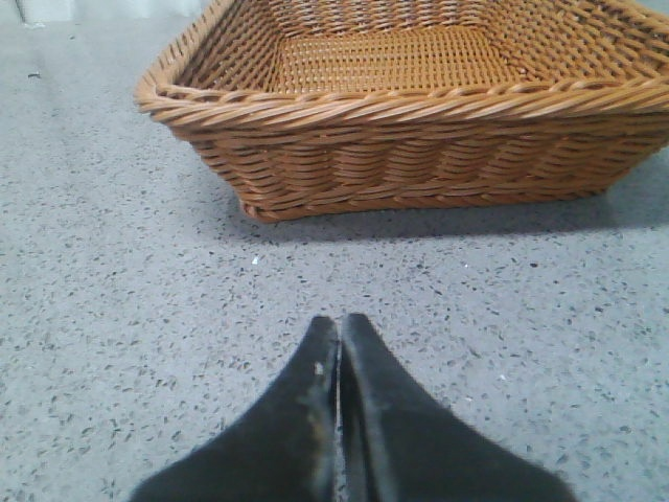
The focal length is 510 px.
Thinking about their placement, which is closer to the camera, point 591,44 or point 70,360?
point 70,360

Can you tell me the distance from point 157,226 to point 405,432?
0.664 feet

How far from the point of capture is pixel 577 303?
19.0cm

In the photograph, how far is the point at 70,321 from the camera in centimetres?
19.5

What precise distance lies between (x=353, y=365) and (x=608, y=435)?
100mm

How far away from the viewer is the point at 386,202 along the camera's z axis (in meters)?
0.234

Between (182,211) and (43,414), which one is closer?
(43,414)

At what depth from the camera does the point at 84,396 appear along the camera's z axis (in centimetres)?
16.7

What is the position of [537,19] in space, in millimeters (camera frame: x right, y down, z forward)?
(137, -143, 352)

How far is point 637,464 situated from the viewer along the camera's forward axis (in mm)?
140

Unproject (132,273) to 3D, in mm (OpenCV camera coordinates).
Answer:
(-85, 18, 217)

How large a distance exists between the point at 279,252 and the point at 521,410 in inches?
4.49

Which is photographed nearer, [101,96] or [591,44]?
[591,44]

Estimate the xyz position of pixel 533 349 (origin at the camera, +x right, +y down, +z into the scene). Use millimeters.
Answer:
(66, 40, 173)

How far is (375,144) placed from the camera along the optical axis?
19.8 cm

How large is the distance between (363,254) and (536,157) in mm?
80

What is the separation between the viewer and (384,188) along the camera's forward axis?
22.5cm

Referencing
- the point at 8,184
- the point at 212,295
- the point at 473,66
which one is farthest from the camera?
the point at 473,66

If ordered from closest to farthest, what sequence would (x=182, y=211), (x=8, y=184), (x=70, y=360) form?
(x=70, y=360)
(x=182, y=211)
(x=8, y=184)

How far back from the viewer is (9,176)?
29.4cm

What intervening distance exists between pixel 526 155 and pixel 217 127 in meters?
0.121

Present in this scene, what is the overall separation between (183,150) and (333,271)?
0.488 feet

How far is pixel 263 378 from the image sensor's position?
0.555ft
